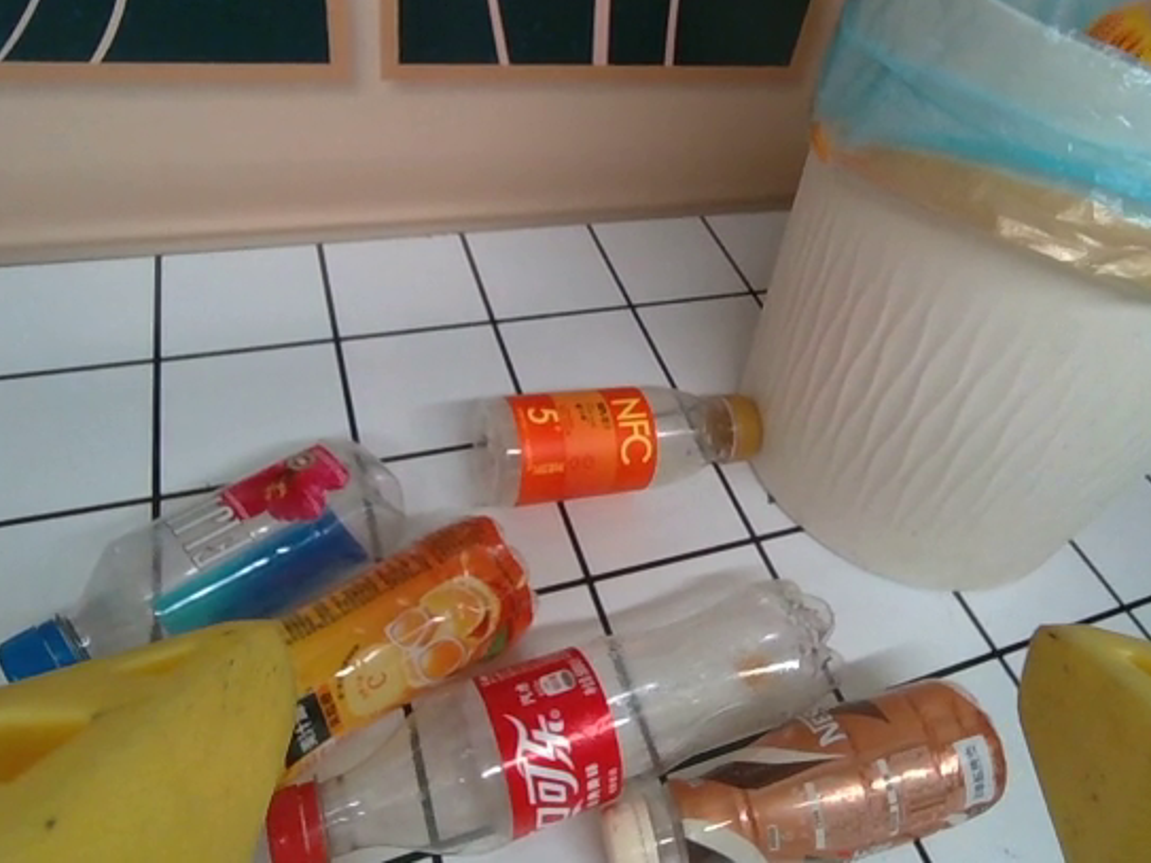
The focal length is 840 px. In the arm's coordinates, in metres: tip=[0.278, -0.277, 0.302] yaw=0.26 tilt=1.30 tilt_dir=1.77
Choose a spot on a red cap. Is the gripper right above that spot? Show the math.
Red cap: at (293, 811)
Going straight down, the gripper lands: below the image
Offset right in the image ~ -0.075 m
Offset up in the image ~ 0.063 m
Image right, in the arm's axes = (cos(yaw), sin(yaw)) = (cos(0.26), sin(0.26)) = (0.966, 0.257)
Image up, in the arm's axes = (-sin(yaw), cos(yaw)) = (-0.257, 0.966)
Move = offset right * image right + offset up * image up = -0.075 * (0.966, 0.257) + 0.063 * (-0.257, 0.966) = (-0.089, 0.042) m
Goal = tip + move = (0.278, -0.277) + (-0.089, 0.042) = (0.189, -0.235) m
Distance to move = sqrt((-0.089)**2 + 0.042**2) = 0.098 m
Lined up (within 0.02 m)? 0.098 >= 0.02, so no
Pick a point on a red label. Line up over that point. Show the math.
Red label: at (547, 705)
Going straight down, the gripper lands: below the image
Offset right in the image ~ 0.010 m
Offset up in the image ~ 0.102 m
Image right, in the arm's axes = (cos(yaw), sin(yaw)) = (cos(0.26), sin(0.26)) = (0.966, 0.257)
Image up, in the arm's axes = (-sin(yaw), cos(yaw)) = (-0.257, 0.966)
Move = offset right * image right + offset up * image up = 0.010 * (0.966, 0.257) + 0.102 * (-0.257, 0.966) = (-0.017, 0.101) m
Goal = tip + move = (0.278, -0.277) + (-0.017, 0.101) = (0.261, -0.176) m
Distance to move = sqrt((-0.017)**2 + 0.101**2) = 0.102 m
Already lined up (within 0.02 m)? 0.102 >= 0.02, so no
